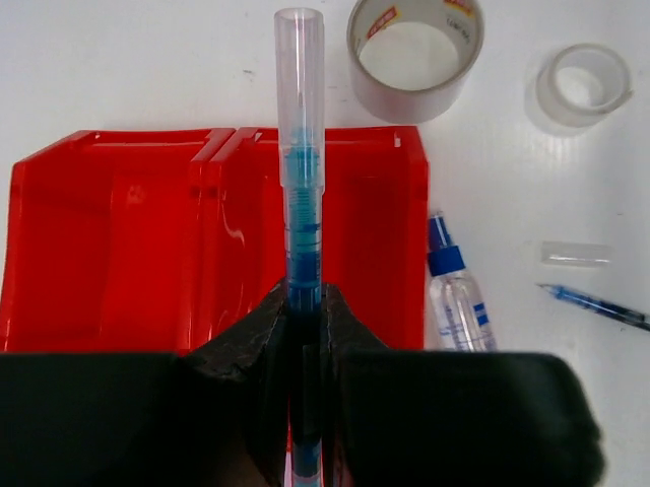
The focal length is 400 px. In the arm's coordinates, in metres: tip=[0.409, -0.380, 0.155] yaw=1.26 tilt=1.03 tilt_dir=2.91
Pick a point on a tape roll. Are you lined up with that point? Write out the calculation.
Tape roll: at (457, 19)
Going straight down, the gripper lands at: (344, 297)
Error right in the image ≈ 0.080 m
Error up in the image ≈ 0.185 m
Image right, in the arm's axes = (cos(yaw), sin(yaw)) = (cos(1.26), sin(1.26)) = (0.306, 0.952)
Image up, in the arm's axes = (-sin(yaw), cos(yaw)) = (-0.952, 0.306)
Move = error right × image right + error up × image up = 0.080 × (0.306, 0.952) + 0.185 × (-0.952, 0.306) = (-0.152, 0.133) m
Goal = tip + move = (0.409, -0.380) + (-0.152, 0.133) = (0.257, -0.247) m
Length of the move = √((-0.152)² + 0.133²) = 0.202 m
Lined up (within 0.02 m)? 0.202 ≥ 0.02, so no
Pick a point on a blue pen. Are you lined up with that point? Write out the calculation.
Blue pen: at (596, 304)
Going straight down, the gripper lands at: (344, 297)
Error right in the image ≈ 0.165 m
Error up in the image ≈ -0.005 m
Image right, in the arm's axes = (cos(yaw), sin(yaw)) = (cos(1.26), sin(1.26)) = (0.306, 0.952)
Image up, in the arm's axes = (-sin(yaw), cos(yaw)) = (-0.952, 0.306)
Move = error right × image right + error up × image up = 0.165 × (0.306, 0.952) + (-0.005) × (-0.952, 0.306) = (0.055, 0.156) m
Goal = tip + move = (0.409, -0.380) + (0.055, 0.156) = (0.464, -0.224) m
Length of the move = √(0.055² + 0.156²) = 0.165 m
Lined up (within 0.02 m)? 0.165 ≥ 0.02, so no
